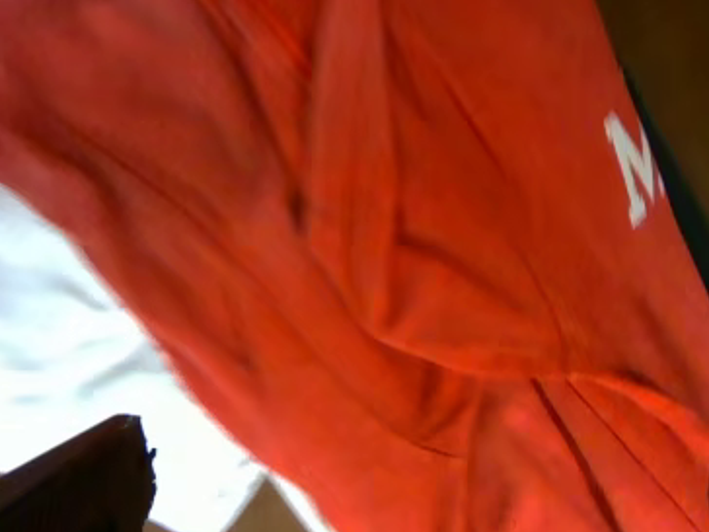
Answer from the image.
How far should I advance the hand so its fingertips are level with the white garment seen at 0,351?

131 mm

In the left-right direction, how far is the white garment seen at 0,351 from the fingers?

171 mm left

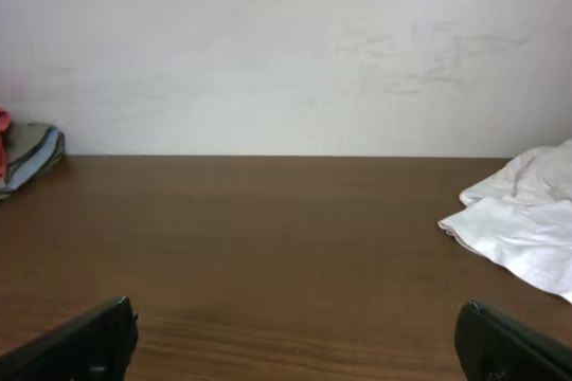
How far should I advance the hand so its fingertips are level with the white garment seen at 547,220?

280 mm

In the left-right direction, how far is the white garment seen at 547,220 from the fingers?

294 mm right

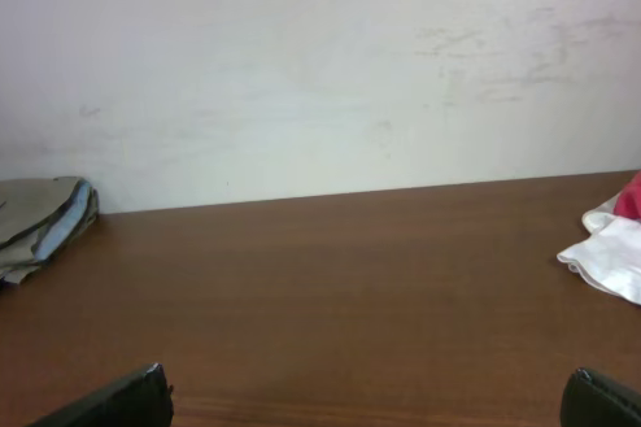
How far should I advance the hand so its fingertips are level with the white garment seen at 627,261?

267 mm

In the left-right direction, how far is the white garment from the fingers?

237 mm right

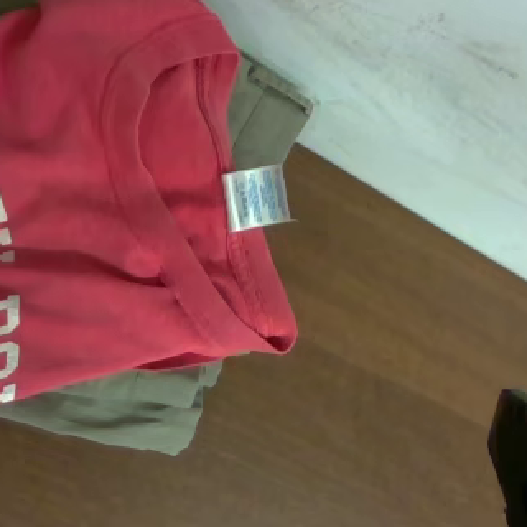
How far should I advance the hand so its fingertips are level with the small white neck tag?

220 mm

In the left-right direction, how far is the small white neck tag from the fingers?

11 mm right

